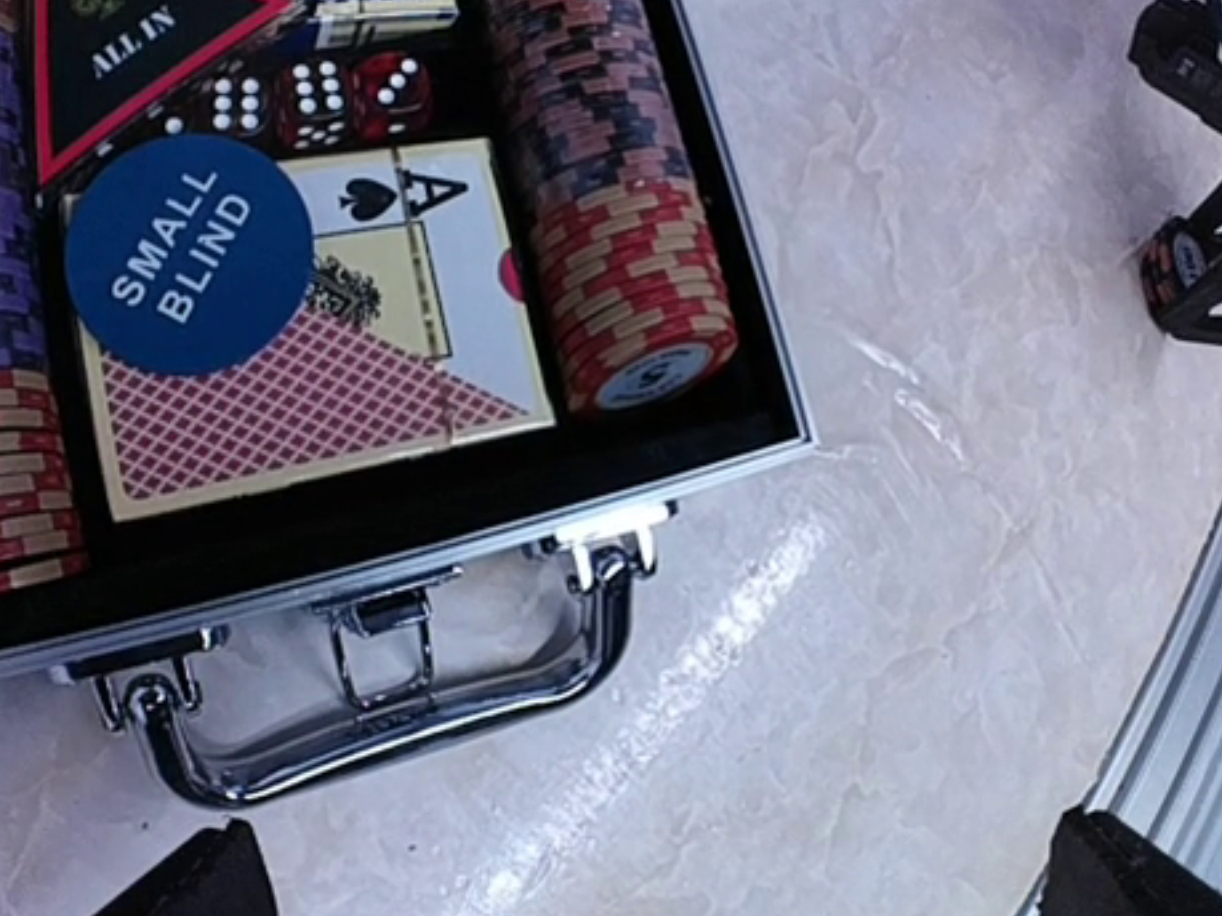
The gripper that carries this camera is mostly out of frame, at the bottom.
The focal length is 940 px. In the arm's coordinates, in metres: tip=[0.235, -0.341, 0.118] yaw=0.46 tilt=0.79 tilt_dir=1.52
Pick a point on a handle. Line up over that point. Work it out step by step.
Handle: at (363, 736)
Where the gripper would land: (426, 758)
Error right in the image: about -0.016 m
Error up in the image: about 0.007 m
Image right, in the arm's axes = (cos(yaw), sin(yaw)) = (cos(0.46), sin(0.46)) = (0.896, 0.444)
Image up, in the arm's axes = (-sin(yaw), cos(yaw)) = (-0.444, 0.896)
Move = error right * image right + error up * image up = -0.016 * (0.896, 0.444) + 0.007 * (-0.444, 0.896) = (-0.017, -0.001) m
Target = tip + move = (0.235, -0.341) + (-0.017, -0.001) = (0.218, -0.342) m
Distance to move = sqrt((-0.017)^2 + (-0.001)^2) = 0.017 m
Lined up already (within 0.02 m)? 0.017 < 0.02, so yes
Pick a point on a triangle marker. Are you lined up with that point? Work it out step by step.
Triangle marker: at (139, 11)
Where the gripper would land: (426, 758)
Error right in the image: about -0.074 m
Error up in the image: about 0.141 m
Image right, in the arm's axes = (cos(yaw), sin(yaw)) = (cos(0.46), sin(0.46)) = (0.896, 0.444)
Image up, in the arm's axes = (-sin(yaw), cos(yaw)) = (-0.444, 0.896)
Move = error right * image right + error up * image up = -0.074 * (0.896, 0.444) + 0.141 * (-0.444, 0.896) = (-0.129, 0.093) m
Target = tip + move = (0.235, -0.341) + (-0.129, 0.093) = (0.106, -0.248) m
Distance to move = sqrt((-0.129)^2 + 0.093^2) = 0.159 m
Lined up (within 0.02 m)? 0.159 >= 0.02, so no
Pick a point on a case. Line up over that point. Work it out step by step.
Case: at (352, 549)
Where the gripper would land: (426, 758)
Error right in the image: about -0.021 m
Error up in the image: about 0.043 m
Image right, in the arm's axes = (cos(yaw), sin(yaw)) = (cos(0.46), sin(0.46)) = (0.896, 0.444)
Image up, in the arm's axes = (-sin(yaw), cos(yaw)) = (-0.444, 0.896)
Move = error right * image right + error up * image up = -0.021 * (0.896, 0.444) + 0.043 * (-0.444, 0.896) = (-0.038, 0.029) m
Target = tip + move = (0.235, -0.341) + (-0.038, 0.029) = (0.197, -0.312) m
Distance to move = sqrt((-0.038)^2 + 0.029^2) = 0.048 m
Lined up already (within 0.02 m)? 0.048 >= 0.02, so no
